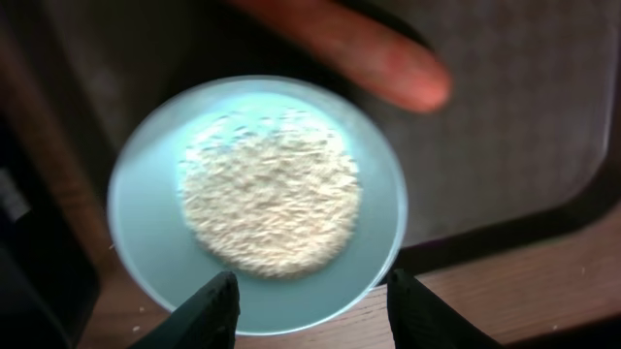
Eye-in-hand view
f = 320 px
1. So if I just push forward from here, do I pass within 3 centimetres of the carrot? Yes or no?
No
2. If I'm the end effector, what's the offset to the light blue cup from my fingertips (centimetres)? Say it as you would aloud.
One centimetre to the left, then six centimetres down, then four centimetres forward
3. How far forward of the tool tip is the carrot, along the tool axis (centimetres)? Say it as you would aloud.
Seven centimetres
